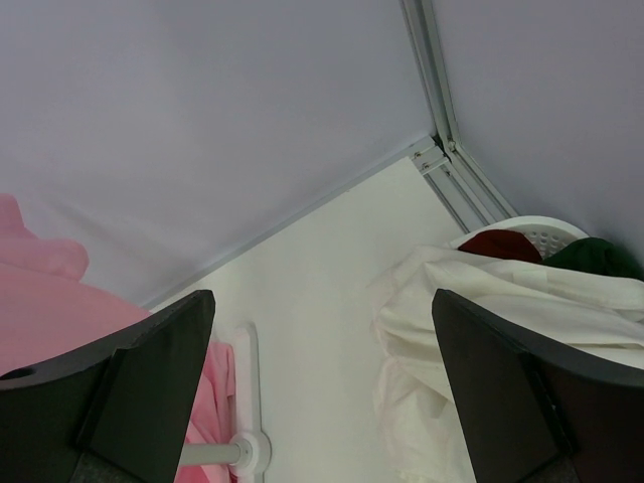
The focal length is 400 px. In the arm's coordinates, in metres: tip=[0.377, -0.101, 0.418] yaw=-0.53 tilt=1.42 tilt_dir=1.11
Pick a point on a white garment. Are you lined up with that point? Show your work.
White garment: pixel (591, 312)
Spot straight below the gripper: (440, 400)
Error right in the picture ~ 0.137 m
Error up in the picture ~ 0.059 m
Picture right, in the arm's axes = (cos(yaw), sin(yaw)) = (cos(-0.53), sin(-0.53)) = (0.863, -0.506)
Picture up, in the arm's axes = (-sin(yaw), cos(yaw)) = (0.506, 0.863)
Move = error right * picture right + error up * picture up = 0.137 * (0.863, -0.506) + 0.059 * (0.506, 0.863) = (0.148, -0.018) m
Target = tip + move = (0.377, -0.101) + (0.148, -0.018) = (0.525, -0.119) m
Length of the move = sqrt(0.148**2 + (-0.018)**2) = 0.149 m
Lined up (within 0.02 m)? 0.149 >= 0.02, so no
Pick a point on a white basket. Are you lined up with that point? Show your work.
White basket: pixel (550, 235)
Spot straight below the gripper: (440, 400)
Error right in the picture ~ 0.142 m
Error up in the picture ~ 0.181 m
Picture right, in the arm's axes = (cos(yaw), sin(yaw)) = (cos(-0.53), sin(-0.53)) = (0.863, -0.506)
Picture up, in the arm's axes = (-sin(yaw), cos(yaw)) = (0.506, 0.863)
Move = error right * picture right + error up * picture up = 0.142 * (0.863, -0.506) + 0.181 * (0.506, 0.863) = (0.214, 0.084) m
Target = tip + move = (0.377, -0.101) + (0.214, 0.084) = (0.591, -0.017) m
Length of the move = sqrt(0.214**2 + 0.084**2) = 0.230 m
Lined up (within 0.02 m)? 0.230 >= 0.02, so no
